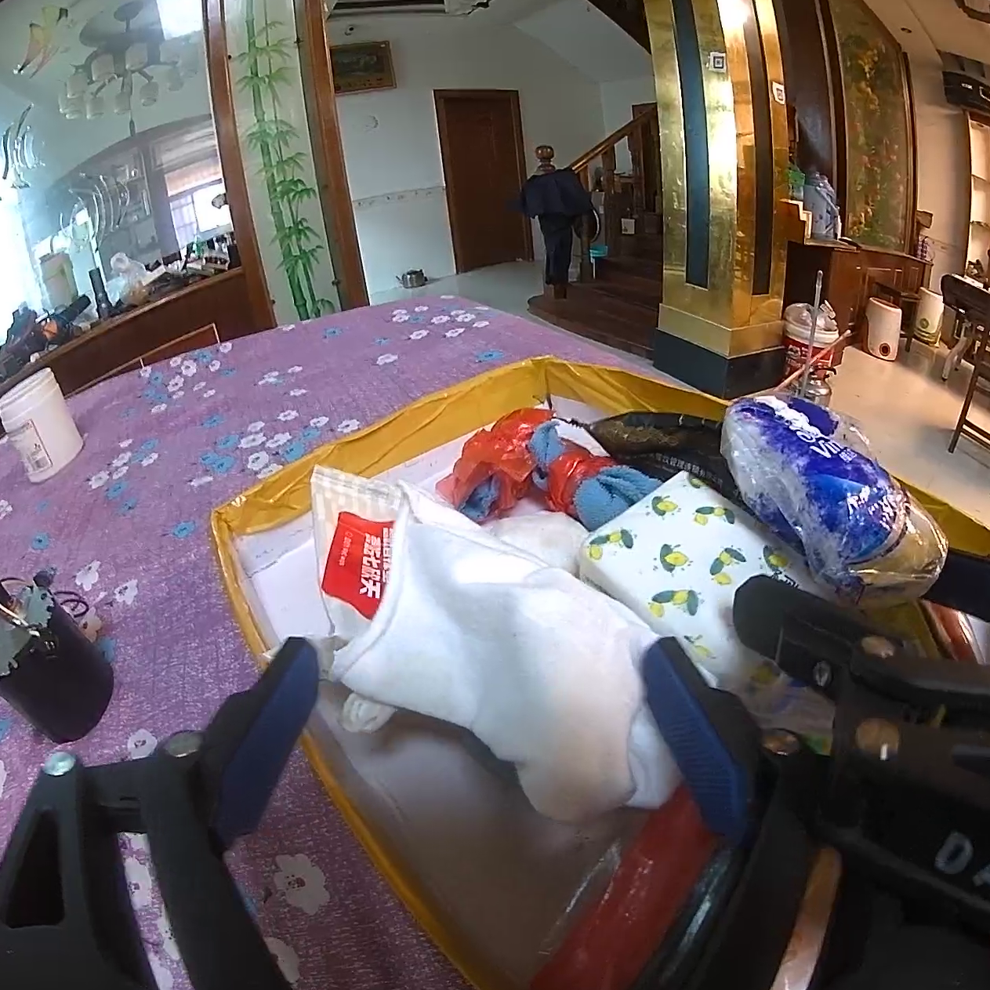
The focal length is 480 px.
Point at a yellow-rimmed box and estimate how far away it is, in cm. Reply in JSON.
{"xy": [404, 423], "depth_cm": 26.0}
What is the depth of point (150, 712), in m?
0.161
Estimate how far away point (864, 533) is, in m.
0.096
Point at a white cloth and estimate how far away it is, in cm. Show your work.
Pixel: (507, 658)
Edge pixels: (478, 736), (572, 577)
Span in pixels = √((572 - 478)² + (736 - 577)²) = 185 px
True span ≈ 4.6 cm
Depth = focal length · true span / span in pixels = 480 · 4.6 / 185 = 11.9 cm
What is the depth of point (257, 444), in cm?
35.0
